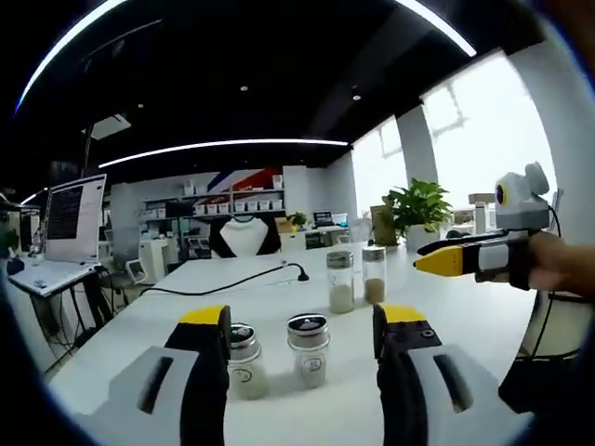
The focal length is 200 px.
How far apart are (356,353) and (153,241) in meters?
3.479

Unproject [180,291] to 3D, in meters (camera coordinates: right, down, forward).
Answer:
(-0.386, 0.221, 0.499)

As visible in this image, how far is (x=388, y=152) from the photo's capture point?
3.168 m

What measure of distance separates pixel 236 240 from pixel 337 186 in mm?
4298

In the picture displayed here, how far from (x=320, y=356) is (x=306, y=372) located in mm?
27

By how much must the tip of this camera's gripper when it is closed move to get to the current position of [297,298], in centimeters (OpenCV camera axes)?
(-1.1, 14.4, 34.0)

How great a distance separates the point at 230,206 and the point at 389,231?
4.544 meters

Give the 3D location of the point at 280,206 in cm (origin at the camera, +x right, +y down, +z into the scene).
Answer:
(-61.7, -38.4, 516.8)

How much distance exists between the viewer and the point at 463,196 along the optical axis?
181.8cm

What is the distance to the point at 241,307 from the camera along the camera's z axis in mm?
417

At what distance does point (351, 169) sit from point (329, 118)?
1.517 m

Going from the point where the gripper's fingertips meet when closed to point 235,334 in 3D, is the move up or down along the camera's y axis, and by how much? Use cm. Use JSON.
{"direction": "down", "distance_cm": 6.1}

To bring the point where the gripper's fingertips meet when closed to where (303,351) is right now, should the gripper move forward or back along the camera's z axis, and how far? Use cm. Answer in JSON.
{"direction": "forward", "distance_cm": 4.4}

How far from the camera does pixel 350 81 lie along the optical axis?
2.170 meters

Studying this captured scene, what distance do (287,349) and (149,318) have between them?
33.0cm

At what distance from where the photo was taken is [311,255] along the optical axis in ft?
3.446

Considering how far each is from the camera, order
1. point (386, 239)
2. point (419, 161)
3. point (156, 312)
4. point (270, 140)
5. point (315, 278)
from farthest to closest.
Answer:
1. point (270, 140)
2. point (419, 161)
3. point (386, 239)
4. point (315, 278)
5. point (156, 312)

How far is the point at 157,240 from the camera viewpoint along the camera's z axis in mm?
2719

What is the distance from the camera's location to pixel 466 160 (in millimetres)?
1691

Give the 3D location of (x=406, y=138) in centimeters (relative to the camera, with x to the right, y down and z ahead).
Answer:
(162.6, -129.7, 257.9)

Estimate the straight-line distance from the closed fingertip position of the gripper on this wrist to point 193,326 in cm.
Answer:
7.2

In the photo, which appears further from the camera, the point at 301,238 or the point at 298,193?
the point at 298,193

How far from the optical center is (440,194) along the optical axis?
794mm

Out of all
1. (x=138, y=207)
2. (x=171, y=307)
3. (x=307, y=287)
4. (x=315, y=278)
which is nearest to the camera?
(x=171, y=307)

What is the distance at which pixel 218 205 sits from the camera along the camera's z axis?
480.5cm

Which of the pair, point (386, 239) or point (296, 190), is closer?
point (386, 239)

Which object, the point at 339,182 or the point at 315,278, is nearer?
the point at 315,278
